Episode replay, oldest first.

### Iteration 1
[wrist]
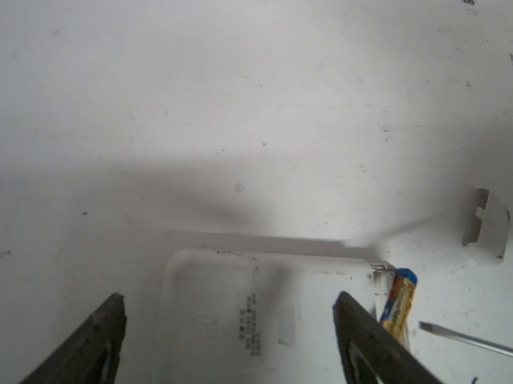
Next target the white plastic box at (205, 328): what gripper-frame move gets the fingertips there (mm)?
8 mm left; 13 mm down; 0 mm back

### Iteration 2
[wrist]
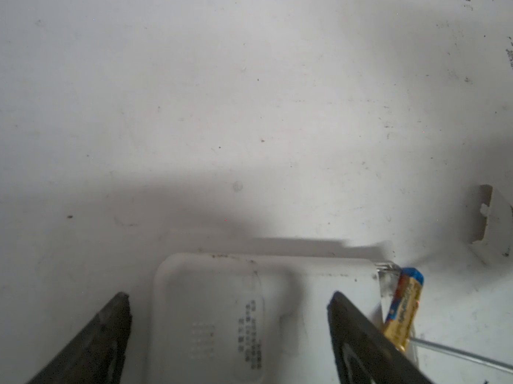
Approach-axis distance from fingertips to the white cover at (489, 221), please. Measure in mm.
About 71 mm
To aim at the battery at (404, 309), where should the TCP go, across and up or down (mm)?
86 mm right; 26 mm down

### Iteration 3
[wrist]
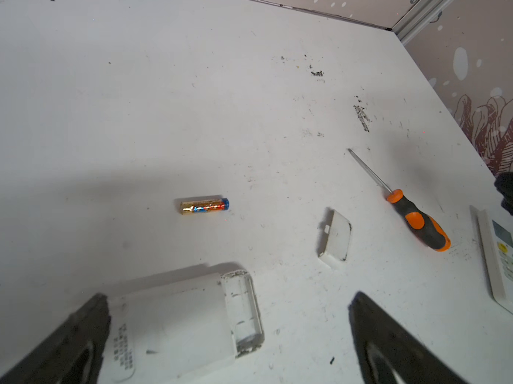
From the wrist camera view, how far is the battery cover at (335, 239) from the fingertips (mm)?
About 189 mm
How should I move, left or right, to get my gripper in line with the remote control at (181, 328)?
Left

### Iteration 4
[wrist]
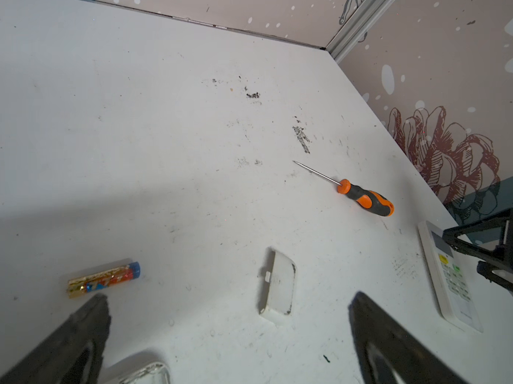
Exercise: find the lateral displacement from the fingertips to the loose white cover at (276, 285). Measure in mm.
44 mm right
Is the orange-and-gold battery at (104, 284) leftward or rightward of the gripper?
Left
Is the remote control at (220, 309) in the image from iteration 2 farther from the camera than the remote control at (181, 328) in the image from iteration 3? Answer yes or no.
No

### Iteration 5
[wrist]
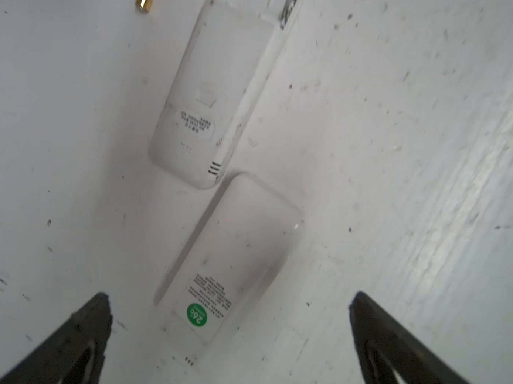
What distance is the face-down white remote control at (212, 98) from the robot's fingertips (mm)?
About 106 mm

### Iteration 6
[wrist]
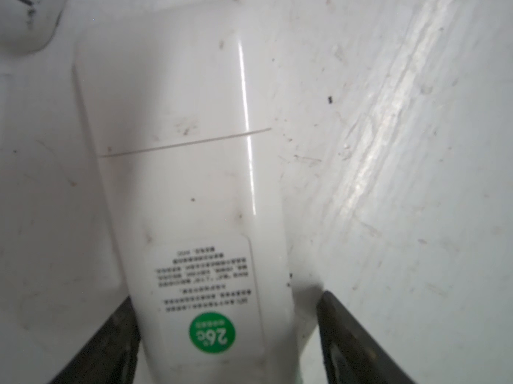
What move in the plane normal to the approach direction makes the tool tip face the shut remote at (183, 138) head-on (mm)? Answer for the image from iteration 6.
12 mm left; 61 mm up
